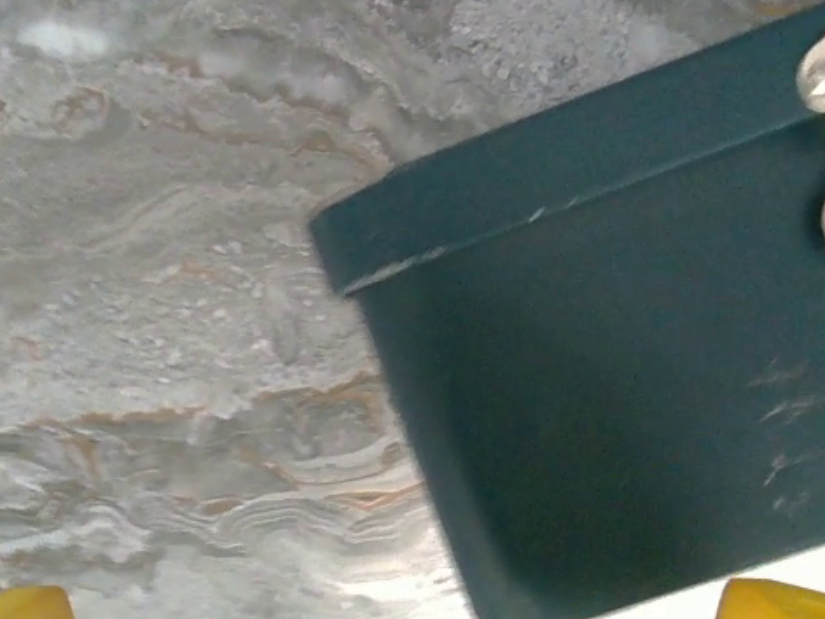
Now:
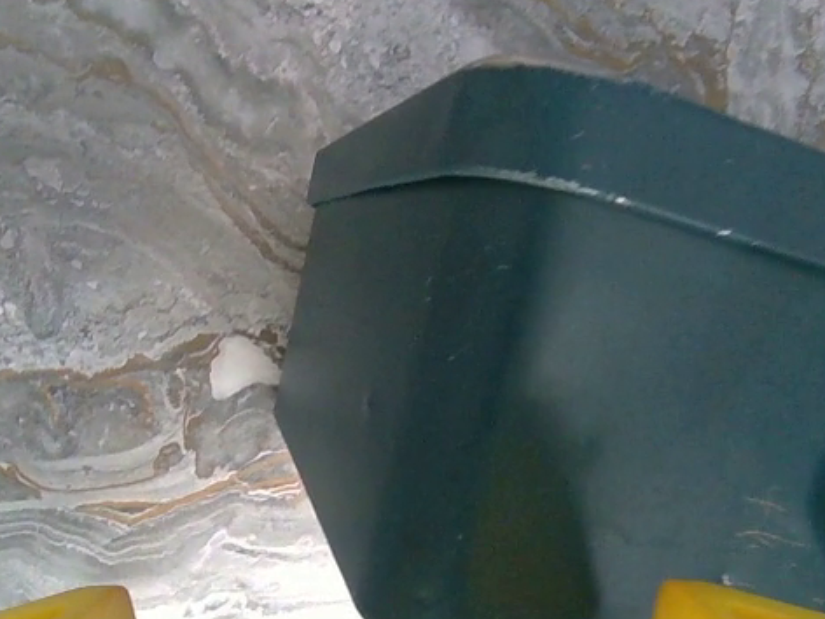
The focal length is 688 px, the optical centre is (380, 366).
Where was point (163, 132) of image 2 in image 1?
[363, 183]
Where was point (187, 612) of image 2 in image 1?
[419, 584]
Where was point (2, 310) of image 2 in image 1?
[258, 345]
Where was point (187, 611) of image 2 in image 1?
[419, 583]
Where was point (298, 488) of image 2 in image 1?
hidden
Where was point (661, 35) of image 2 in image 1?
out of view
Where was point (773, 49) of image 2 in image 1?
out of view
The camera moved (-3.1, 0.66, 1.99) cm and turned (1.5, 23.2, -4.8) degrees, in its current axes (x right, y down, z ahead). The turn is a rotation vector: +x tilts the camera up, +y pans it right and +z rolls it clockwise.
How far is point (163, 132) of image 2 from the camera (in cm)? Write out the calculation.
Same point in image 1: (363, 183)
Lens distortion: small
Corrected for the turn = (363, 183) rotated by (-1.5, -23.2, 4.8) degrees = (83, 173)
Parallax in x = 83 - 163 = -80 px
Pixels from centre = 83 - 380 = -297 px
Depth = (focal length * move right - pixels from centre * move ahead) / parallax = (688 * (-3.1) - (-297) * 1.99) / (-80) = (-2132.8 - (-591.03)) / (-80) = -1541.77 / (-80) = 19.3 cm
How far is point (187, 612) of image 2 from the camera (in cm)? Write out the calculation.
Same point in image 1: (419, 584)
Lens distortion: small
Corrected for the turn = (419, 584) rotated by (-1.5, -23.2, 4.8) degrees = (108, 610)
Parallax in x = 108 - 187 = -79 px
Pixels from centre = 108 - 380 = -272 px
Depth = (focal length * move right - pixels from centre * move ahead) / parallax = (688 * (-3.1) - (-272) * 1.99) / (-79) = (-2132.8 - (-541.28)) / (-79) = -1591.52 / (-79) = 20.1 cm
